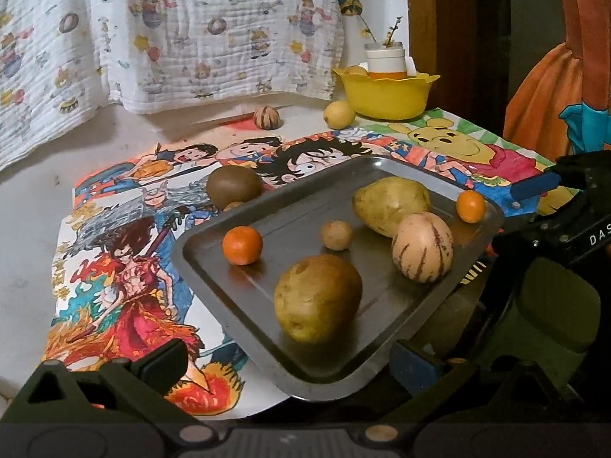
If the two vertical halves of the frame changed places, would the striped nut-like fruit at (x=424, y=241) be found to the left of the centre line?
yes
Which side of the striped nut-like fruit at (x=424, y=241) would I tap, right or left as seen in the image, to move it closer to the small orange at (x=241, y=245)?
right
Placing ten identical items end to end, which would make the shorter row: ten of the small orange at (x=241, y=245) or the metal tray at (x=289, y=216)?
the small orange
